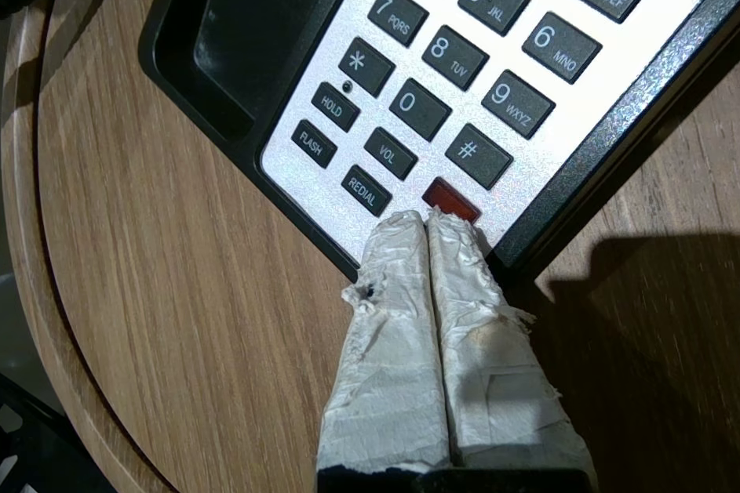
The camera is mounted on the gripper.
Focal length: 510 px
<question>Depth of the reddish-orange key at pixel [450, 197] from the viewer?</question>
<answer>13.6 centimetres</answer>
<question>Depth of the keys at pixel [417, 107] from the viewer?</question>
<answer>13.8 centimetres</answer>
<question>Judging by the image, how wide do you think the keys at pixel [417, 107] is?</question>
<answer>1.0 centimetres</answer>
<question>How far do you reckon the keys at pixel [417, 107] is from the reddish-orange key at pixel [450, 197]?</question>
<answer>2.6 centimetres</answer>
